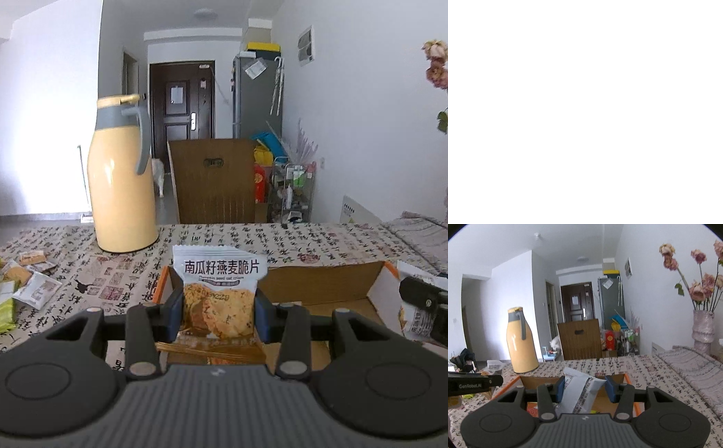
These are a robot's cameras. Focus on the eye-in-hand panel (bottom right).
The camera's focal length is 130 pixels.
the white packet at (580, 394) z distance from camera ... 4 inches
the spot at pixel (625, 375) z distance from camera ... 12 inches
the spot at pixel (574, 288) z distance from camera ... 174 inches
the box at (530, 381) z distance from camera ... 14 inches
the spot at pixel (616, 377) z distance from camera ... 13 inches
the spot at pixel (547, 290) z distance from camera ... 133 inches
